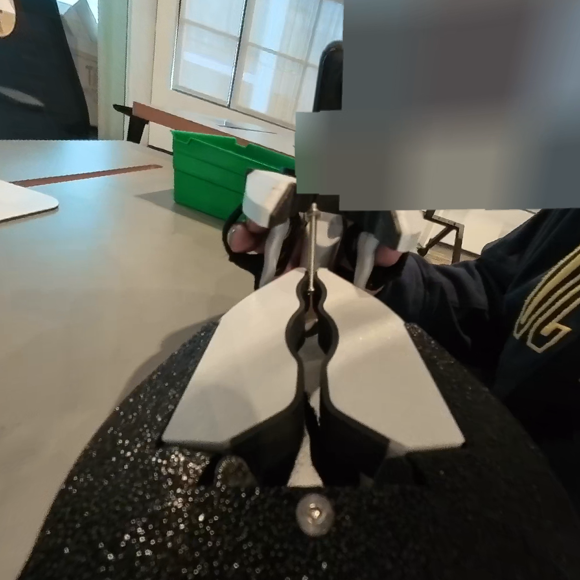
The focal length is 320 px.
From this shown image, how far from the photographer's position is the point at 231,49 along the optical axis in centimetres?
372.4

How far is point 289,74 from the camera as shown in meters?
3.74

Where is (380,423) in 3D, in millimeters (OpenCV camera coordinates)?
(20, 28, 66)

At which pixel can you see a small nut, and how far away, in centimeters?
[314, 211], 13.3 centimeters

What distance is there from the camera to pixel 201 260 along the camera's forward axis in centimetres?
36.8

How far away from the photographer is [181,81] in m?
3.92

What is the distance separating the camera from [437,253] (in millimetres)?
3706

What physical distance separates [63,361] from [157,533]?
191 mm

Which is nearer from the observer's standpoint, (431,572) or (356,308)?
(431,572)

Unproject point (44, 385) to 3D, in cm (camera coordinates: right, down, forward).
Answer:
(-13.3, 5.2, 18.3)

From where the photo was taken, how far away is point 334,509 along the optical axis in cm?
5.0

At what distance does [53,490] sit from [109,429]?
4.36 inches

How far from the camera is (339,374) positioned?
78 millimetres

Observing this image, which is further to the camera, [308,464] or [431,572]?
[308,464]

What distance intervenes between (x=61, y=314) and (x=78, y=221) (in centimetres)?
18.0

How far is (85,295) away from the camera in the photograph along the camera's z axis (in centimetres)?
26.0

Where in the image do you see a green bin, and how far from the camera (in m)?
[212,174], 0.476 m

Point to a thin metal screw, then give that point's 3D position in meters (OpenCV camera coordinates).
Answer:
[313, 243], at (0.010, -0.019, 0.127)

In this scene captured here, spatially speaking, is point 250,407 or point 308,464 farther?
point 308,464

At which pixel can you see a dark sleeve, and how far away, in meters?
(465,304), 0.309 meters

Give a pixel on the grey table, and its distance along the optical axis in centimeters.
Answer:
(56,304), 24.3 centimeters
